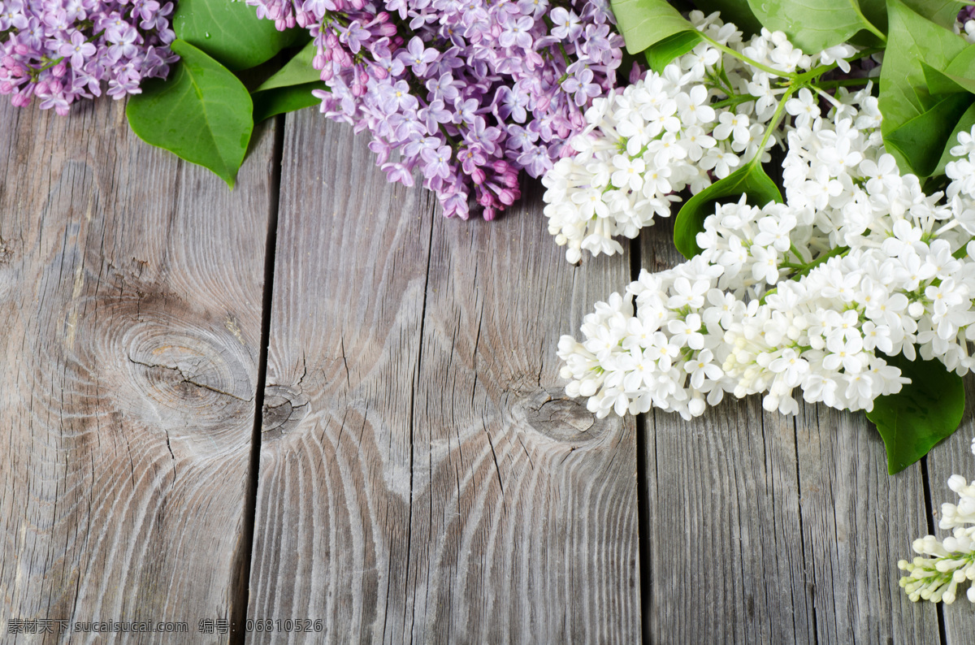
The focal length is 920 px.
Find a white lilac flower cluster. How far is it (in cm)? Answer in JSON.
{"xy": [671, 135], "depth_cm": 28.9}
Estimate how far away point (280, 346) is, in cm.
33.8
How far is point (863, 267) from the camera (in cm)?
26.4
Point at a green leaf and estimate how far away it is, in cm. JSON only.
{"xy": [196, 113], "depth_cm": 34.5}
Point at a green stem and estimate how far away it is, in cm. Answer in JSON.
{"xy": [746, 58], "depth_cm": 28.5}
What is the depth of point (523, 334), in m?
0.34
